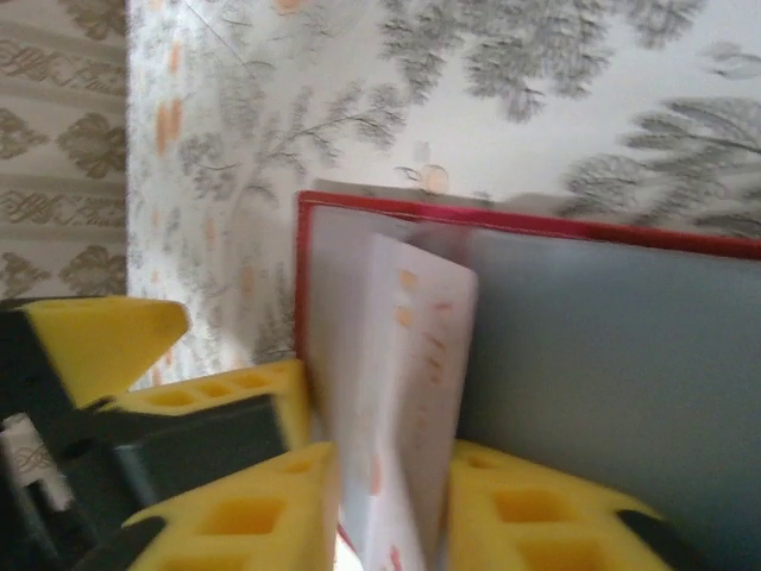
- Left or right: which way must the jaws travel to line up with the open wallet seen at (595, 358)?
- Right
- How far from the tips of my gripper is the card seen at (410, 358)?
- Roughly 2.2 cm
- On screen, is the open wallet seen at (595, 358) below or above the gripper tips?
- Above
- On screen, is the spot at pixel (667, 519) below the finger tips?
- Yes
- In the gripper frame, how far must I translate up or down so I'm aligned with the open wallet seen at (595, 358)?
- Up: 2.7 cm
